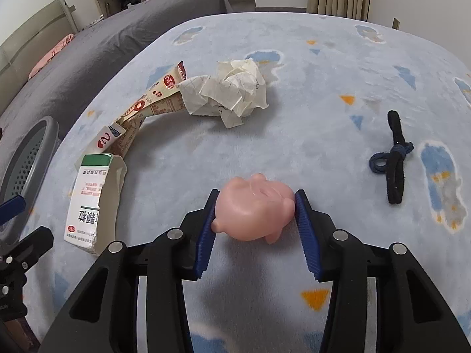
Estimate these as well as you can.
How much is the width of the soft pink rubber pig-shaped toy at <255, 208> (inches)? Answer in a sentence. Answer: The breadth of the soft pink rubber pig-shaped toy at <255, 208> is about 1.6 in.
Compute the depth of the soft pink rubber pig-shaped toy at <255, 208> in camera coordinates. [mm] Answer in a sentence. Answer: The soft pink rubber pig-shaped toy at <255, 208> has a depth from the camera of 94 mm.
